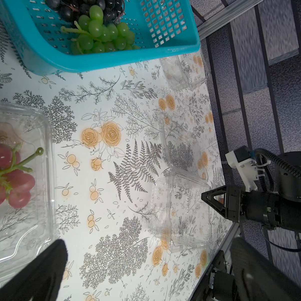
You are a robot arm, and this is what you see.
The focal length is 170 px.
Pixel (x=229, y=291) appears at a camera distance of 43.5 centimetres.
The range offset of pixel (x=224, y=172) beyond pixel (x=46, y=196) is 51.6 centimetres.
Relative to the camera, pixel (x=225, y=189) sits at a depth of 35.6 centimetres.
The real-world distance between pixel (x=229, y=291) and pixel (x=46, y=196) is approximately 48.9 centimetres.
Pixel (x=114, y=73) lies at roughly 31.3 centimetres from the camera.
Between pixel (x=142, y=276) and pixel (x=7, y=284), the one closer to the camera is pixel (x=7, y=284).
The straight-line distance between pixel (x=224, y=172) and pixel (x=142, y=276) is 54.6 centimetres.
